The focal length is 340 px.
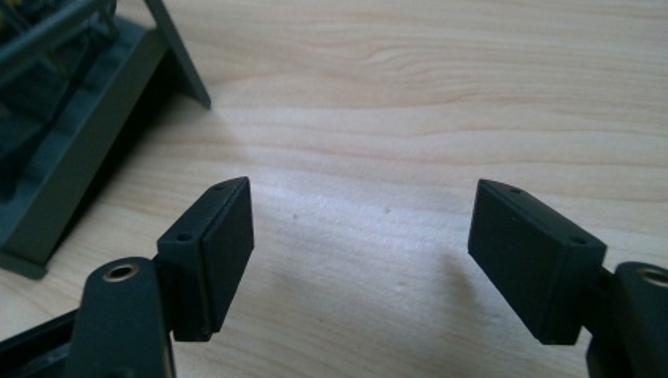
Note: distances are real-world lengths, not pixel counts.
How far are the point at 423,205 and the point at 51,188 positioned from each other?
12.8cm

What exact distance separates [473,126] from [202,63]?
13.3cm

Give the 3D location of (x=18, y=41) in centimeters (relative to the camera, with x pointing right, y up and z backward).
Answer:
(-8.1, 3.8, -8.7)

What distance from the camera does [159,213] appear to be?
0.431 feet

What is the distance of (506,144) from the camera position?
0.444 feet

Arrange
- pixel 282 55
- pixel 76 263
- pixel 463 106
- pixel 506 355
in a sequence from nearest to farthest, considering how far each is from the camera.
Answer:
pixel 506 355, pixel 76 263, pixel 463 106, pixel 282 55

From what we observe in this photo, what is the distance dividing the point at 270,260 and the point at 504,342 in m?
0.078

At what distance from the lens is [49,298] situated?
118 mm

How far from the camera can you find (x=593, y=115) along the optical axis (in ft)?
0.456

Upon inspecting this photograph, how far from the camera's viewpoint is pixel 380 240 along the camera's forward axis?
12.0 cm

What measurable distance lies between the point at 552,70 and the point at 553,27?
0.103ft

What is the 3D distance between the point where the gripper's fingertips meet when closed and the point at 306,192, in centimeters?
2.8

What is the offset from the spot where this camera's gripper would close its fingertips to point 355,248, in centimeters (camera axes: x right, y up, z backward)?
(-0.1, -1.2, -0.6)

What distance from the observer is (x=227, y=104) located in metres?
0.157

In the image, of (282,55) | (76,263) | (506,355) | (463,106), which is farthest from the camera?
(282,55)

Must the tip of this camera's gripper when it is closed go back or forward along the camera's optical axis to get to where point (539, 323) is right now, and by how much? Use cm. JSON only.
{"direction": "back", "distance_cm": 4.1}

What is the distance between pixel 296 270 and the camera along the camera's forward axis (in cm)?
11.7

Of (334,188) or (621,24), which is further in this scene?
(621,24)

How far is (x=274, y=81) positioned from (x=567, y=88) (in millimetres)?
130

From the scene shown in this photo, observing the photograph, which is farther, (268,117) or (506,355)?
(268,117)

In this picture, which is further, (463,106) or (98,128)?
(463,106)

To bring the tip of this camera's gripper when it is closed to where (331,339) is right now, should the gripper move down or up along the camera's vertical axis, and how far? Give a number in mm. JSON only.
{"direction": "down", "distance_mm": 38}

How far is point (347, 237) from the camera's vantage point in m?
0.121

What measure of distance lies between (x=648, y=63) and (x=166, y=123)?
0.710 feet

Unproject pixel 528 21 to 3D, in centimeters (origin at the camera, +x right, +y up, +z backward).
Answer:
(9.9, 8.5, -17.1)

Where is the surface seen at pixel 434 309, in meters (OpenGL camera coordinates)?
(0.032, -0.038, -0.107)

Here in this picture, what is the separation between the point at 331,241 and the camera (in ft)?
0.395
